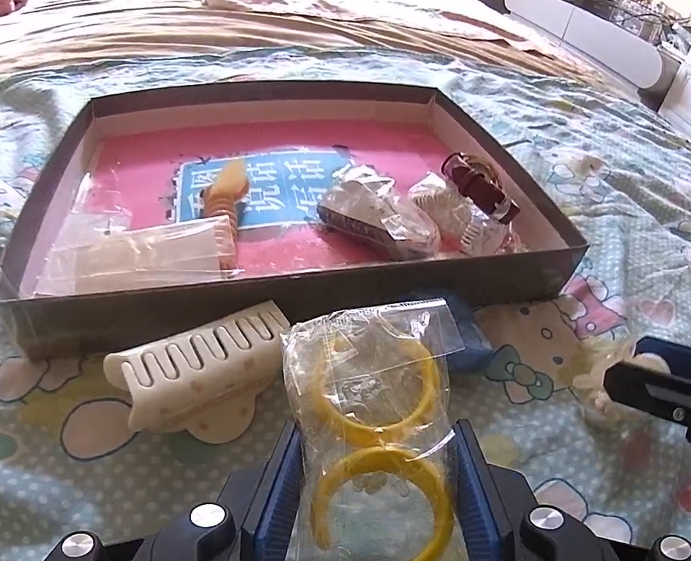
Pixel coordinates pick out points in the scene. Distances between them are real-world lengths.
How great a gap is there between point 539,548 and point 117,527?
5.34 inches

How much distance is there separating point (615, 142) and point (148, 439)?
0.574 meters

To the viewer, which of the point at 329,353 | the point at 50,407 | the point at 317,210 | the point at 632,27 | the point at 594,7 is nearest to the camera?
the point at 329,353

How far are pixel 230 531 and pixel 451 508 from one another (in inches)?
2.23

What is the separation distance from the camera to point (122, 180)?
0.274 m

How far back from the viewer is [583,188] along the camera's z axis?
0.340m

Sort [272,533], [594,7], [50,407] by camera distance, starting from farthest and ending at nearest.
[594,7] → [50,407] → [272,533]

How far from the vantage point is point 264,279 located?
17.3 centimetres

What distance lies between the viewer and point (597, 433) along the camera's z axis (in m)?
0.177

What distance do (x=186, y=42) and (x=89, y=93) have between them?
0.671 ft

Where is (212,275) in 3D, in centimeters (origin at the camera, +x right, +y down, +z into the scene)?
(-6.0, -0.3, 19.5)

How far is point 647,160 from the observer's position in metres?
0.453

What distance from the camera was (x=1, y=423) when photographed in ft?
0.461

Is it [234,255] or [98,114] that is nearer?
[234,255]

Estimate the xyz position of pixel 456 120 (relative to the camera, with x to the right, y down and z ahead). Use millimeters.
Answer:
(91, -136, 350)

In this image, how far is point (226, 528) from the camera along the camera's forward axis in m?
0.071

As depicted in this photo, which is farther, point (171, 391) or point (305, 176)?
point (305, 176)

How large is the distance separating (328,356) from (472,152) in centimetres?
26.3

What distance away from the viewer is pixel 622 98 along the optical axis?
661mm

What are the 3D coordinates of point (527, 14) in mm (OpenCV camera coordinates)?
(872, -1367, 1804)

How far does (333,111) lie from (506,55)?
0.493 meters

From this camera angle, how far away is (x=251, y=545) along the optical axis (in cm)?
7.0

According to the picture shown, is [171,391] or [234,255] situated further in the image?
[234,255]
